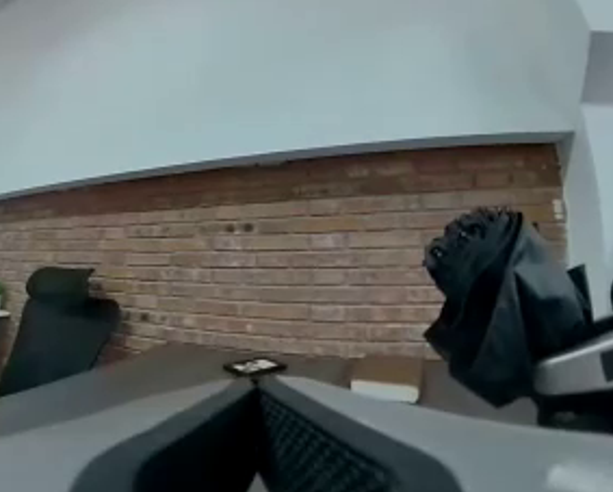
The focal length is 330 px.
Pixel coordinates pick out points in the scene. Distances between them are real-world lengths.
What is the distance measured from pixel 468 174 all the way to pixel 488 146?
0.373 feet

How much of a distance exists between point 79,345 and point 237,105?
1.060 meters

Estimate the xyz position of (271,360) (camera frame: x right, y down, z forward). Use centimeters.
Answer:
(-10.0, 36.0, 100.4)

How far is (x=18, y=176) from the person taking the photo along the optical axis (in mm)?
1211

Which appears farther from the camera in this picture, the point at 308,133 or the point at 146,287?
the point at 146,287

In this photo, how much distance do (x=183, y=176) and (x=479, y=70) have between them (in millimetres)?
1070

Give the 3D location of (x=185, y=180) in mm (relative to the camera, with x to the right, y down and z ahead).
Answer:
(-460, -247, 1169)

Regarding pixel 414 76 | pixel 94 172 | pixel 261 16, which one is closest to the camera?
pixel 414 76

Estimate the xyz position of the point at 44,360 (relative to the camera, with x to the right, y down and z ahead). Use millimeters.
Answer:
(-971, 475, 981)

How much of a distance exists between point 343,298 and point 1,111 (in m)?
2.099

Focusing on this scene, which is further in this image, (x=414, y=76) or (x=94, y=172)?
(x=94, y=172)

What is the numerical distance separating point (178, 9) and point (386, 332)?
4.742ft

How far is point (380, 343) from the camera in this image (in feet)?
3.351

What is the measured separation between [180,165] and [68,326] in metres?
0.788

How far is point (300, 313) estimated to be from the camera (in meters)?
1.073

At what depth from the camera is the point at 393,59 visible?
90.1cm

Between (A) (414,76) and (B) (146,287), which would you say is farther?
(B) (146,287)

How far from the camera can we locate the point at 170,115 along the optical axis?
1.046 metres

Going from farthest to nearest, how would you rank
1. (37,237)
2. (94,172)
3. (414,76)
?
1. (37,237)
2. (94,172)
3. (414,76)

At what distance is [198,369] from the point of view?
88.7cm

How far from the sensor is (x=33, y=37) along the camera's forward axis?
1.266 metres

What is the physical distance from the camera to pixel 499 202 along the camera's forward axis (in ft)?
3.159

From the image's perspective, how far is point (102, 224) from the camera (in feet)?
4.055
